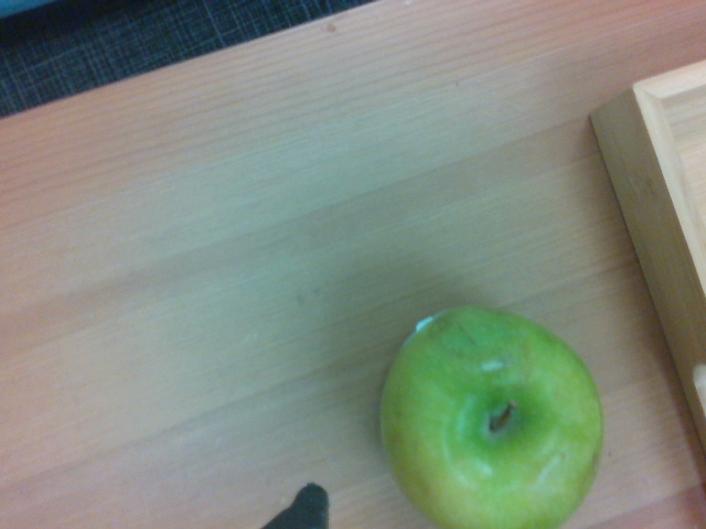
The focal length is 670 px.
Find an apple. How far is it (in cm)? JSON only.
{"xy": [491, 412], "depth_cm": 19.6}
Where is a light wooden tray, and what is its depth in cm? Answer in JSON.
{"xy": [651, 129], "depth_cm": 22.8}
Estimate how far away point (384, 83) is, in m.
0.261
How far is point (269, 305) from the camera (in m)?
0.250
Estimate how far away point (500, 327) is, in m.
0.204
